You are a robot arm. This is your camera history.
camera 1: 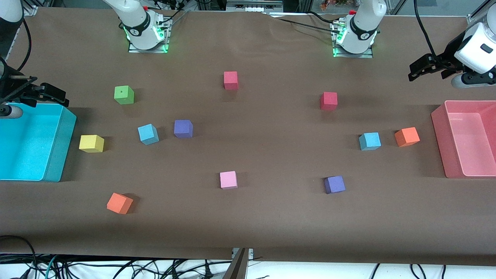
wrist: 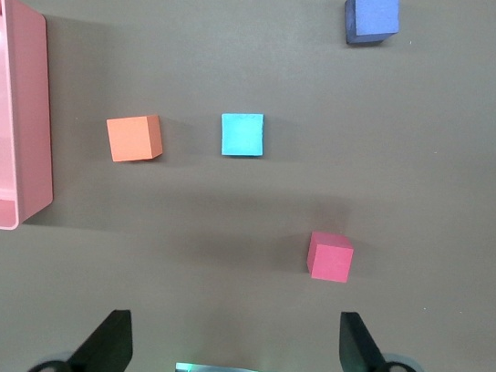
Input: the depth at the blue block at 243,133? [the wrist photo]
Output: roughly 51.8 centimeters
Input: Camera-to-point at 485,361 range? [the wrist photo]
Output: roughly 65.1 centimeters
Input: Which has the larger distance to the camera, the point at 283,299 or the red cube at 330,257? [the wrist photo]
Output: the point at 283,299
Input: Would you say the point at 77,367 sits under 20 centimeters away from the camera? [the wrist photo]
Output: yes
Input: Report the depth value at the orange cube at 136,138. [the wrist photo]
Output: roughly 52.4 centimeters
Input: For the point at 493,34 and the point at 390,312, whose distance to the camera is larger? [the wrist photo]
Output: the point at 390,312
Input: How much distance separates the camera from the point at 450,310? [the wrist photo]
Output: roughly 63.1 centimeters
